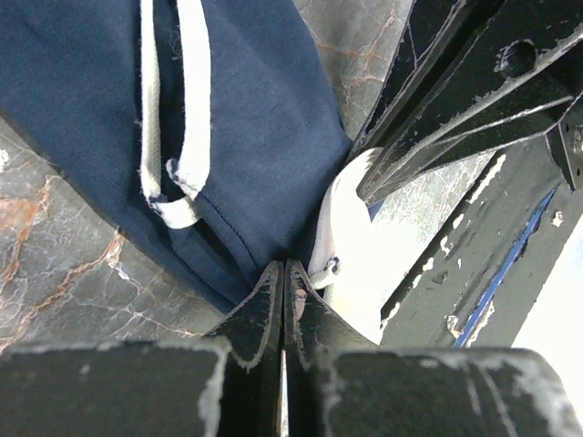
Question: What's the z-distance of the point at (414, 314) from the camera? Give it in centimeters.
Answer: Roughly 21.0 centimeters

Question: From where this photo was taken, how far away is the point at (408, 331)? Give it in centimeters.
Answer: Roughly 20.9 centimeters

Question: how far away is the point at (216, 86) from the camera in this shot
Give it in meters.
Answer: Roughly 0.117 meters

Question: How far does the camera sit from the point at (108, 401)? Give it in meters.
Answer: Roughly 0.031 meters

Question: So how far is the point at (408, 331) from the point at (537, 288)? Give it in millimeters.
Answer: Roughly 141 millimeters

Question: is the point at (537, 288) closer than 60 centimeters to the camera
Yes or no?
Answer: Yes

